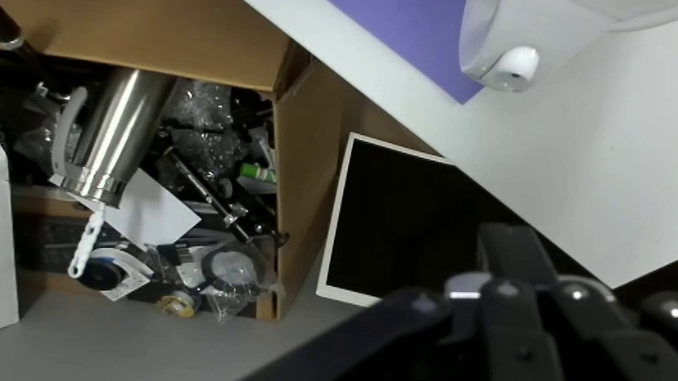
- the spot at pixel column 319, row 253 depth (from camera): 50.6 inches.
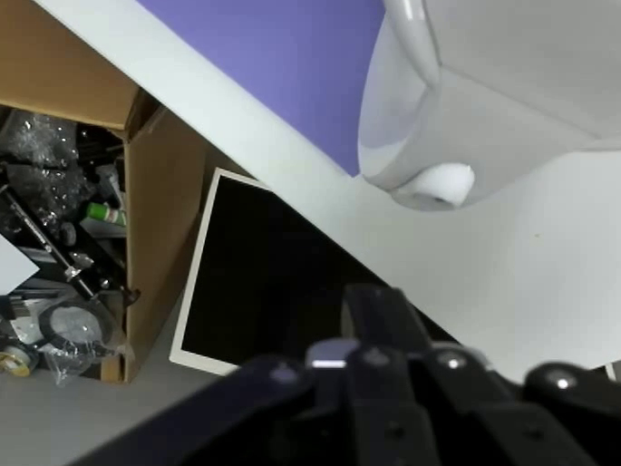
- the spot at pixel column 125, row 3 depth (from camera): 14.0 inches.
